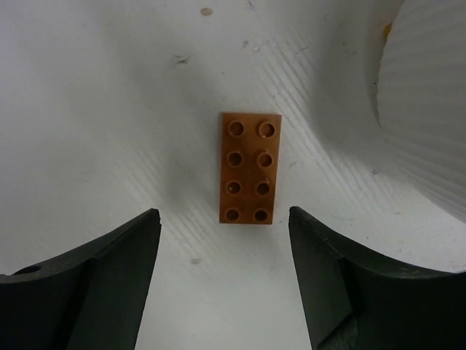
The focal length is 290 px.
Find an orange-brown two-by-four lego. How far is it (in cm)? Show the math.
Pixel: (250, 134)
Edges: (248, 223), (252, 114)
Apparent size = sqrt((252 - 248)^2 + (223 - 114)^2) = 109 px
Physical size ≈ 6.1 cm
Depth = focal length * physical size / apparent size = 290 * 6.1 / 109 = 16.2 cm
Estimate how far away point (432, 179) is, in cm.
10.9
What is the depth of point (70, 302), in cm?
6.9
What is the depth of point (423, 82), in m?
0.10
